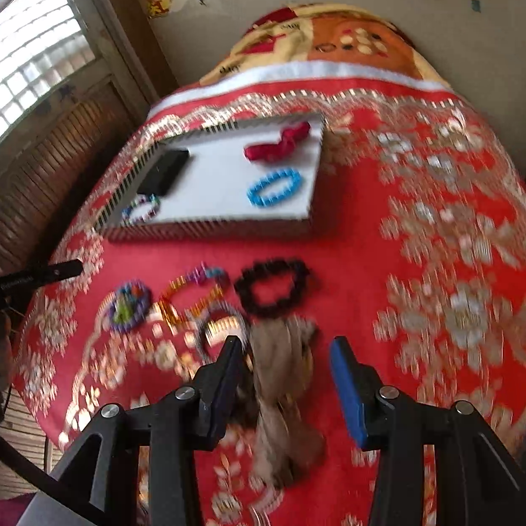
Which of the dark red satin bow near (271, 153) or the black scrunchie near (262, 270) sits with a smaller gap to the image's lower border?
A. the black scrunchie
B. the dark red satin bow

A

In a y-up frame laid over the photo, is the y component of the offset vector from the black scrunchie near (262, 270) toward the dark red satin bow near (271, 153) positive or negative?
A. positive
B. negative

A

